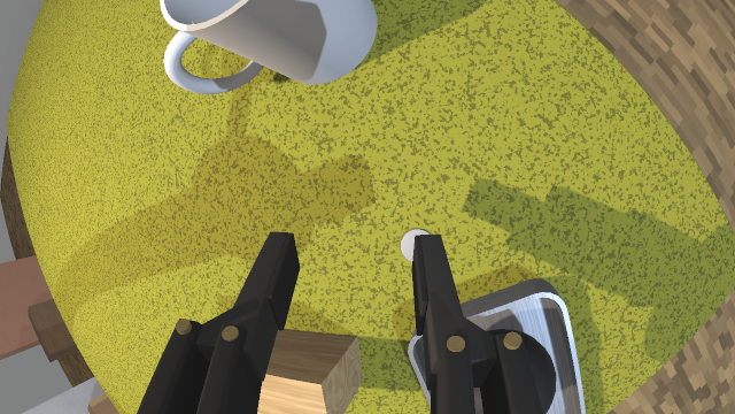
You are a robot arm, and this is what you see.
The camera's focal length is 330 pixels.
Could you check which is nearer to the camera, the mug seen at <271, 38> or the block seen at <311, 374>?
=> The mug
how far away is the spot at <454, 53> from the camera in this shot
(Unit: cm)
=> About 18.2cm
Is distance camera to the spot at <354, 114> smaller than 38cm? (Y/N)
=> Y
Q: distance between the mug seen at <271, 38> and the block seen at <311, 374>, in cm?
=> About 17.7cm
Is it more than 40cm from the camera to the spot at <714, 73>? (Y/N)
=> Y
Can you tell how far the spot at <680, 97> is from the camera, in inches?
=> About 27.7in
